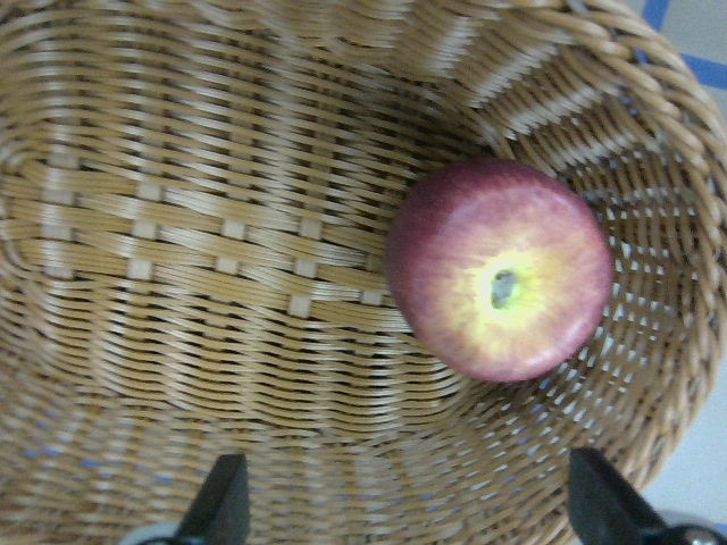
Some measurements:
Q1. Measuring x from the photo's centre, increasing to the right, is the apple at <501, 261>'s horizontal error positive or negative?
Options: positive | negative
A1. positive

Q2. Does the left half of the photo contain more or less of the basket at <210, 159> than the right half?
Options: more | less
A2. more

